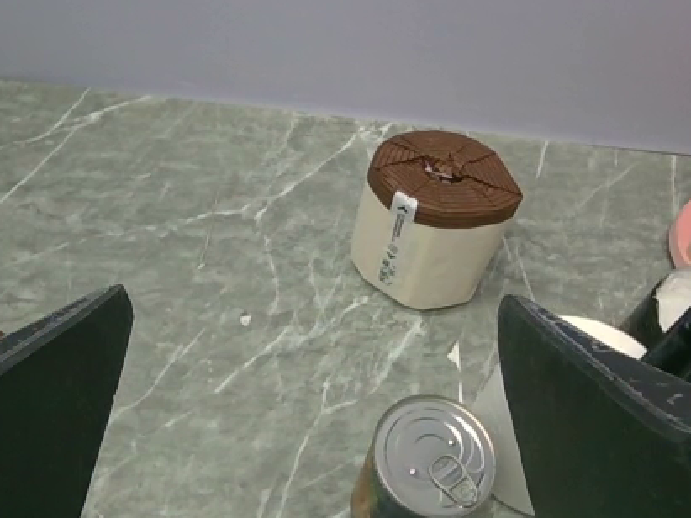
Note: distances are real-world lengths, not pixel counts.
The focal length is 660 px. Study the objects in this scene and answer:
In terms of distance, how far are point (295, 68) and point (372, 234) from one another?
23.7 cm

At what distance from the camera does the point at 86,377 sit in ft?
0.415

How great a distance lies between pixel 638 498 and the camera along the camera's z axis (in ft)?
0.265

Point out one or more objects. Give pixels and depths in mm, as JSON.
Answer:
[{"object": "small metal can", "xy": [424, 476], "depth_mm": 381}]

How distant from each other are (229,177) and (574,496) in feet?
1.892

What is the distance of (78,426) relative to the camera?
12.3 centimetres

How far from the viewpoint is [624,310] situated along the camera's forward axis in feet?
1.982

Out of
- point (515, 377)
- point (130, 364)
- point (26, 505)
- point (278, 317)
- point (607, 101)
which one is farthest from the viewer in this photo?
point (607, 101)

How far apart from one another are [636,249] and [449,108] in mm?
241

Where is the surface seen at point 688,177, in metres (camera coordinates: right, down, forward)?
(0.380, -0.091, 0.726)

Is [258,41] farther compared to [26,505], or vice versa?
[258,41]

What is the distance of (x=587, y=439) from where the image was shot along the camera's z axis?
0.096 m

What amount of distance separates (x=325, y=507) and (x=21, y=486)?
393 mm

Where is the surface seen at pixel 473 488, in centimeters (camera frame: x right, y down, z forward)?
(7.2, 13.0, 37.9)

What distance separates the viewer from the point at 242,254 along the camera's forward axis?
0.592 m

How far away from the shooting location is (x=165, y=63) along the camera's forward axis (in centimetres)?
68.0

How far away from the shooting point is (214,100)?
0.714m

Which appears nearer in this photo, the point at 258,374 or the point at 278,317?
the point at 258,374
